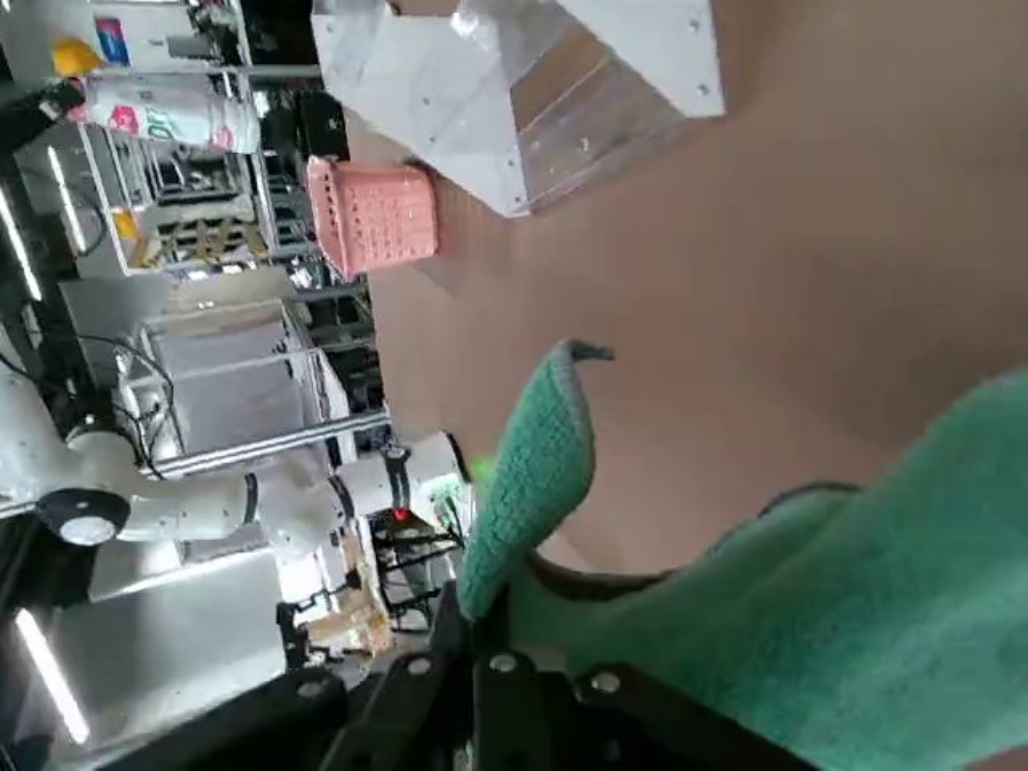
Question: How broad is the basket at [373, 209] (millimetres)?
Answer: 168 millimetres

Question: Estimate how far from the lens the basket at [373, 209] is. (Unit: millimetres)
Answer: 1014 millimetres

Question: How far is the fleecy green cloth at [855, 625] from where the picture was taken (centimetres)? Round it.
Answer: 15 centimetres

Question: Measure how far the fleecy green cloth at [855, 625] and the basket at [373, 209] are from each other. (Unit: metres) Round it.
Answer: 0.99 metres

